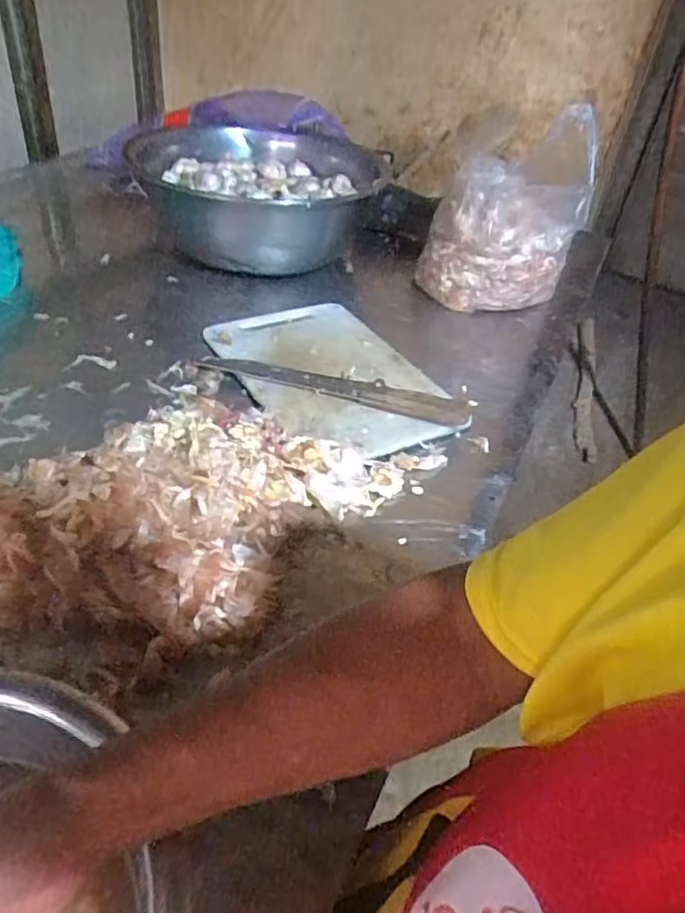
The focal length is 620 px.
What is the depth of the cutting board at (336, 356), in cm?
85.1
